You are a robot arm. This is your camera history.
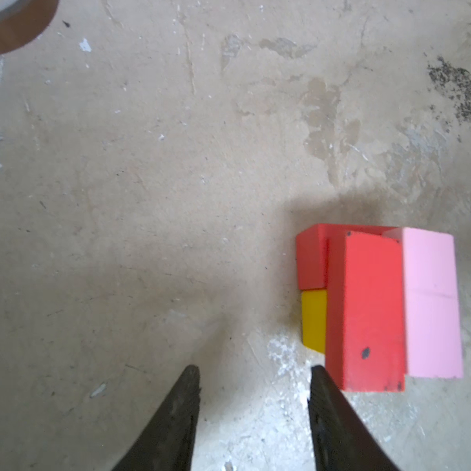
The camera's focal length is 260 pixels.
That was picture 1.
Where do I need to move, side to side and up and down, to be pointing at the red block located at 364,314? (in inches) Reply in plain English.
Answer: Centering the claw on the red block located at 364,314 means moving it 1.8 inches to the right and 0.4 inches up.
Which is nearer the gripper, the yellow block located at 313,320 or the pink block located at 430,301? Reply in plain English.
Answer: From the fingertips, the nearer of the pink block located at 430,301 and the yellow block located at 313,320 is the yellow block.
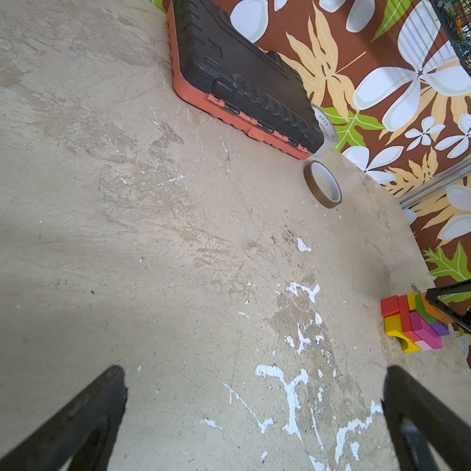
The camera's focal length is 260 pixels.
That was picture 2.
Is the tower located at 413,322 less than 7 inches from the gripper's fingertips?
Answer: nope
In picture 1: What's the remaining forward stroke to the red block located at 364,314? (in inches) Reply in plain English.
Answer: For the fingertips to be even with the red block located at 364,314, the arm must advance 0.9 inches.
